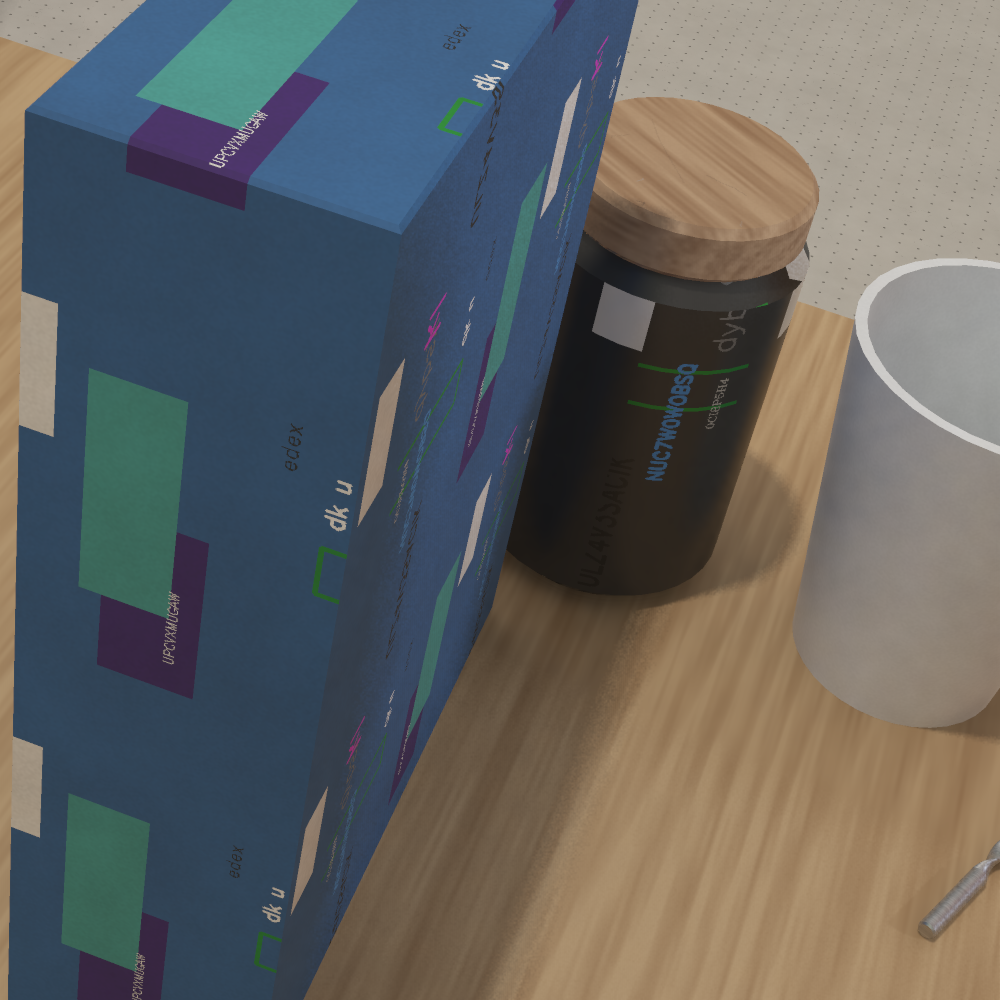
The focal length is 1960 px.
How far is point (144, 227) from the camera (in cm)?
27.2
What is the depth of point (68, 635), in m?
0.328
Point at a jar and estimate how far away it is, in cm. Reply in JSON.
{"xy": [663, 346], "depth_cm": 46.6}
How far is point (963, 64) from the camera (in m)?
2.404
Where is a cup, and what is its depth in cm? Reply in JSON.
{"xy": [912, 503], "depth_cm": 45.9}
